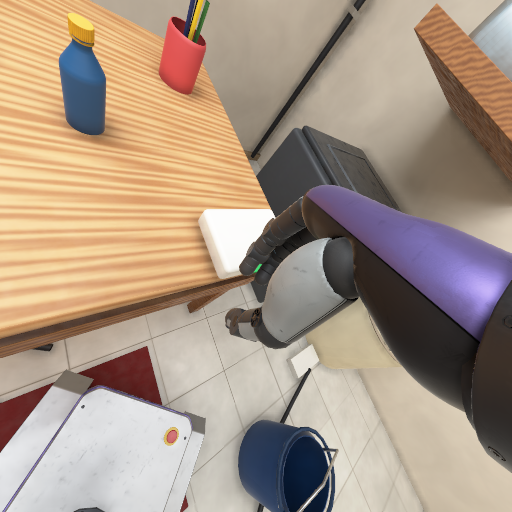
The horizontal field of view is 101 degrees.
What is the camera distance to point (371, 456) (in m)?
1.443

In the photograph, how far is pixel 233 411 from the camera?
1087 millimetres

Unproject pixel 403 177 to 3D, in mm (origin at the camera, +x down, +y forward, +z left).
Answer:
(-488, 1301, -918)

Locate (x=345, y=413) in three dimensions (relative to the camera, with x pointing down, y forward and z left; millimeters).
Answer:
(1111, 1475, -632)

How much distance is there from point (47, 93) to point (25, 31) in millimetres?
187

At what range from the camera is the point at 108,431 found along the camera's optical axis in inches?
24.26

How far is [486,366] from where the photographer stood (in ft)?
0.204

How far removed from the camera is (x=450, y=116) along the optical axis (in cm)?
111.1

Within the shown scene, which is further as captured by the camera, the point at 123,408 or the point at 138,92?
the point at 123,408

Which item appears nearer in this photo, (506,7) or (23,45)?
(23,45)

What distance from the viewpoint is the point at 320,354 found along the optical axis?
1484 millimetres

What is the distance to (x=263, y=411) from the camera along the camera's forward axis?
1170 millimetres

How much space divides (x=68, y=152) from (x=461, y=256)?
1.926 feet

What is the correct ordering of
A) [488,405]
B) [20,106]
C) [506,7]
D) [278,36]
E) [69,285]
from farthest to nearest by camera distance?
[278,36] > [506,7] > [20,106] > [69,285] > [488,405]

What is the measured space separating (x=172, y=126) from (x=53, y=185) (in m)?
0.359

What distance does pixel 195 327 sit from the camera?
1.160 meters

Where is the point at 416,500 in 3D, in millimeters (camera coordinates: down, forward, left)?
(1749, 1496, -1148)

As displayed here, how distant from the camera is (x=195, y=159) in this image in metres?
0.595

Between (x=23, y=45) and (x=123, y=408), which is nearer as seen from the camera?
(x=23, y=45)

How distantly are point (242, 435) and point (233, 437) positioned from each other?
51 mm

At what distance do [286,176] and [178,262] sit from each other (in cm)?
86.3

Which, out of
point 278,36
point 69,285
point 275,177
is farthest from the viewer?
point 278,36

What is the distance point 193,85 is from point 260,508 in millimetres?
1759
